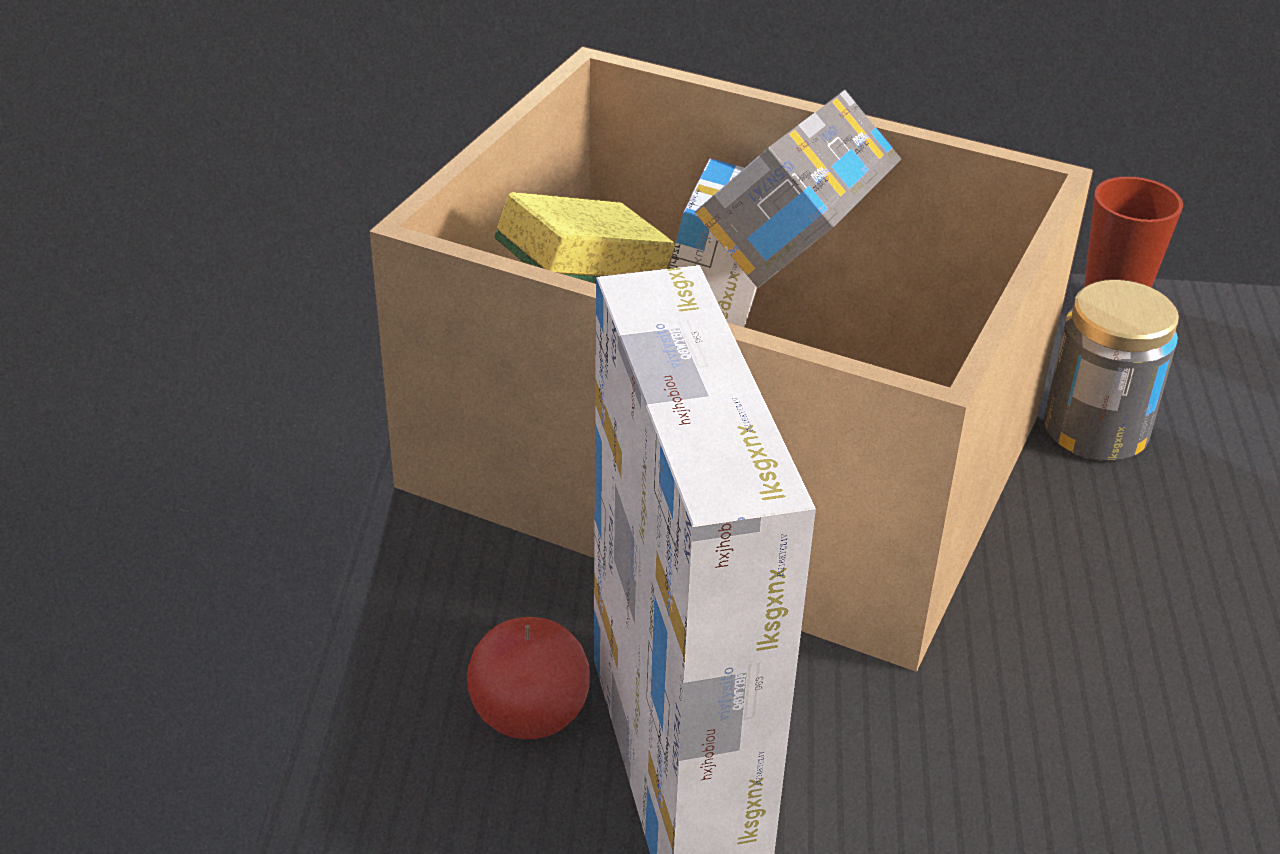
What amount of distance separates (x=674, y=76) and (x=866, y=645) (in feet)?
1.49

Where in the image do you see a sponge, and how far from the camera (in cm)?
(581, 236), 107.7 cm

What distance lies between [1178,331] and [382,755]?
76.6cm

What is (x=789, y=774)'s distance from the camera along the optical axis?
1004 millimetres

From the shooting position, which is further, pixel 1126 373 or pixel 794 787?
pixel 1126 373

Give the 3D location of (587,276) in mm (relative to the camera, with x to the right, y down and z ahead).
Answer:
(-35, -101, 1099)

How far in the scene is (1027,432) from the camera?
1.25 metres

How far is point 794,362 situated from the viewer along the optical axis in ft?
3.18

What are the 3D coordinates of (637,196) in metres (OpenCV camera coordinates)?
(-0.002, -0.185, 1.317)

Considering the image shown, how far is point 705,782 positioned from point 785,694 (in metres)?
0.07

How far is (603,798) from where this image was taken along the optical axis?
38.86 inches

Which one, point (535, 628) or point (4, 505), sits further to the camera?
point (4, 505)

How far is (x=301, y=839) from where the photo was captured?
0.96 meters

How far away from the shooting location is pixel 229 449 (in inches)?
86.75

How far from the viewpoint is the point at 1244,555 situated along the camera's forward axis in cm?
116.5

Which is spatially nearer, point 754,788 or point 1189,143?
point 754,788

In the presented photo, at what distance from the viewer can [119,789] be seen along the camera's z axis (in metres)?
1.76

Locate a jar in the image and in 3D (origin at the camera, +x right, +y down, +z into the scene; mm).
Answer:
[1111,370], at (340, -41, 1185)

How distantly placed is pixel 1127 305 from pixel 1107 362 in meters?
0.05
